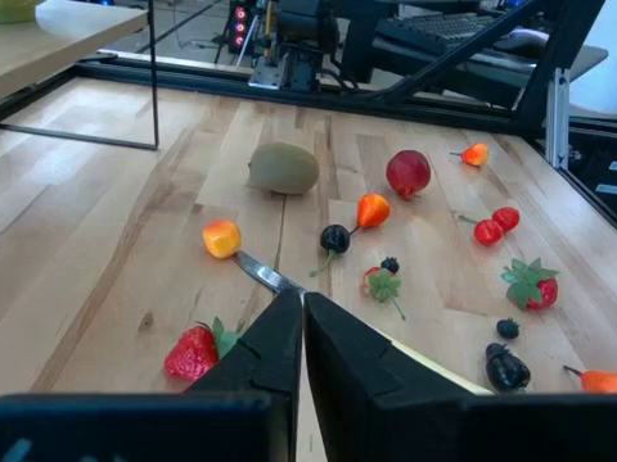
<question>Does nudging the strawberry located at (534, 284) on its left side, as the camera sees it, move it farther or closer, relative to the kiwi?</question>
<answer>Farther.</answer>
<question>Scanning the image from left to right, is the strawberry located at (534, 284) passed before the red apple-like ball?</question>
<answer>No.</answer>
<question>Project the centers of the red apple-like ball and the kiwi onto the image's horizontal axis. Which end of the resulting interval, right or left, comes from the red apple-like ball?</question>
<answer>Right.</answer>
